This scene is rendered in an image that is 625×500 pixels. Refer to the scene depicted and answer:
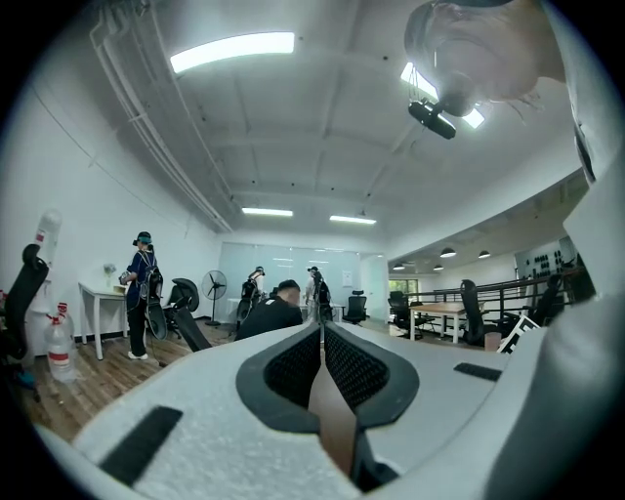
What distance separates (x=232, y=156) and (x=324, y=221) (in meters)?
3.223

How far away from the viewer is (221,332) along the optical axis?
2649 mm

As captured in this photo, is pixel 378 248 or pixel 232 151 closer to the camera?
pixel 232 151

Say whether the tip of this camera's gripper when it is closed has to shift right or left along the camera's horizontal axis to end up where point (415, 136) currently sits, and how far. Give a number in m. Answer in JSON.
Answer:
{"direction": "right", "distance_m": 1.834}

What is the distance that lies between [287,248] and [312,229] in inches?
39.84

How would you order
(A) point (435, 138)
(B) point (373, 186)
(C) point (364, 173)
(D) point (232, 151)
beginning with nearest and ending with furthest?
(A) point (435, 138), (D) point (232, 151), (C) point (364, 173), (B) point (373, 186)

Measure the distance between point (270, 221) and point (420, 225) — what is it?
4.426 m

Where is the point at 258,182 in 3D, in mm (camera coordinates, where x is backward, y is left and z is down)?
(-3590, 1593, -1842)

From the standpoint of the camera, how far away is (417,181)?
3.225 metres

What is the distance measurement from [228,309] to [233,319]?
0.377 m

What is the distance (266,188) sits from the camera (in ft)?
12.025

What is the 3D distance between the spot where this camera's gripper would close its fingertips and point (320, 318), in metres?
2.851

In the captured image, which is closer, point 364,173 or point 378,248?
point 364,173

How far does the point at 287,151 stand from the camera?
2724 mm

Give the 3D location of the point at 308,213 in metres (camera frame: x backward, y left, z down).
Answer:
(-4.848, 0.327, -1.257)

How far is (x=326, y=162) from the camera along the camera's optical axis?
2.978 meters

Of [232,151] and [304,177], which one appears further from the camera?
[304,177]

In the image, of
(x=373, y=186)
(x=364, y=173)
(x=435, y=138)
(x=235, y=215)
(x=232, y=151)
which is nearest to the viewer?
(x=435, y=138)

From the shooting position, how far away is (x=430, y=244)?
310.9cm

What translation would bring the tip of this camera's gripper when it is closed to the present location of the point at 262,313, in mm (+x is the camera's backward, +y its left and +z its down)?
(-847, 399, 391)

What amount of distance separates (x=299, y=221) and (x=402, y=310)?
3816 mm

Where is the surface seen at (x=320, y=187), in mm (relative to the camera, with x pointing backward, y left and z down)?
(-3809, -78, -1701)

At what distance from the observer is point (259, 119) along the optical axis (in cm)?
199.6

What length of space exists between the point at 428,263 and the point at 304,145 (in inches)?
250.70

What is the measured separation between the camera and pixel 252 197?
4048 mm

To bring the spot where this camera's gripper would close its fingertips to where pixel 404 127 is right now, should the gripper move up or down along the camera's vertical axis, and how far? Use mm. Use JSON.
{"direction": "up", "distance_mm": 2278}

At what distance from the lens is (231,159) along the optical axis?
2789 millimetres
